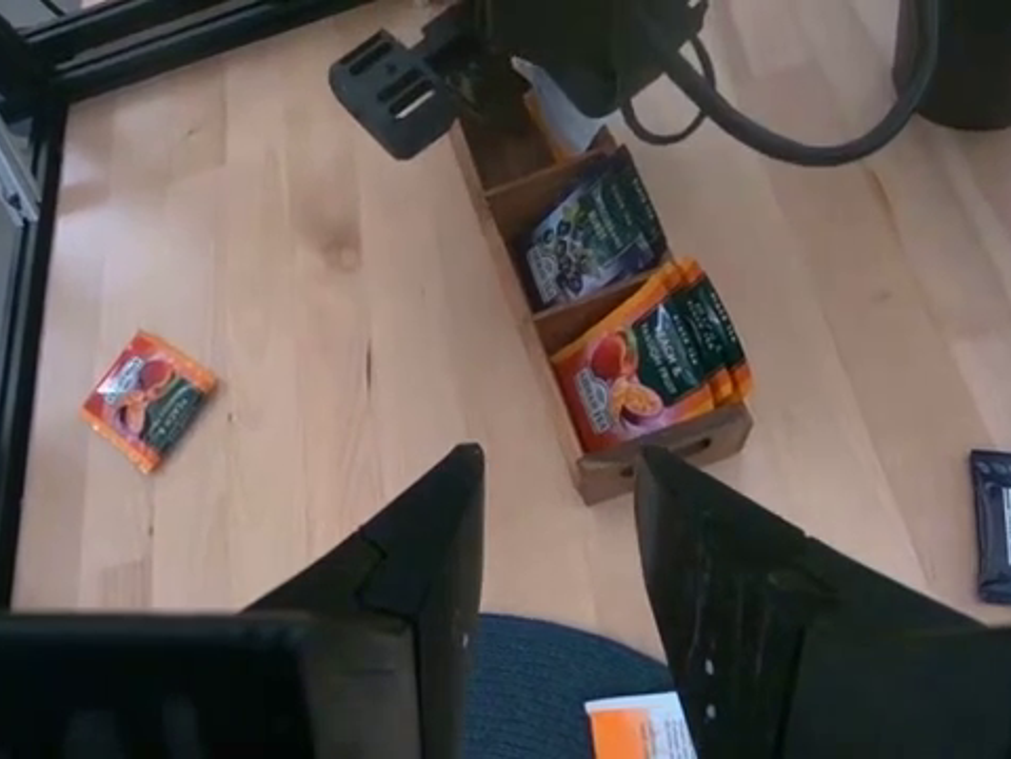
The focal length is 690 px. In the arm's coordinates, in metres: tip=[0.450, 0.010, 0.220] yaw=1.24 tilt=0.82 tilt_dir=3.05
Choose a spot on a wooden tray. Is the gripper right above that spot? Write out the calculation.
Wooden tray: at (514, 171)
Where the gripper would land: (645, 623)
Error right in the image ≈ -0.047 m
Error up in the image ≈ 0.229 m
Image right, in the arm's axes = (cos(yaw), sin(yaw)) = (cos(1.24), sin(1.24)) = (0.325, 0.946)
Image up, in the arm's axes = (-sin(yaw), cos(yaw)) = (-0.946, 0.325)
Move = error right * image right + error up * image up = -0.047 * (0.325, 0.946) + 0.229 * (-0.946, 0.325) = (-0.232, 0.030) m
Target = tip + move = (0.450, 0.010) + (-0.232, 0.030) = (0.218, 0.040) m
Distance to move = sqrt((-0.232)^2 + 0.030^2) = 0.234 m
Lined up (within 0.02 m)? 0.234 >= 0.02, so no
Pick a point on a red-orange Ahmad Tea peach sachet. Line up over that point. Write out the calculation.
Red-orange Ahmad Tea peach sachet: at (154, 388)
Where the gripper would land: (645, 623)
Error right in the image ≈ -0.278 m
Error up in the image ≈ 0.136 m
Image right, in the arm's axes = (cos(yaw), sin(yaw)) = (cos(1.24), sin(1.24)) = (0.325, 0.946)
Image up, in the arm's axes = (-sin(yaw), cos(yaw)) = (-0.946, 0.325)
Move = error right * image right + error up * image up = -0.278 * (0.325, 0.946) + 0.136 * (-0.946, 0.325) = (-0.219, -0.219) m
Target = tip + move = (0.450, 0.010) + (-0.219, -0.219) = (0.231, -0.209) m
Distance to move = sqrt((-0.219)^2 + (-0.219)^2) = 0.310 m
Lined up already (within 0.02 m)? 0.310 >= 0.02, so no
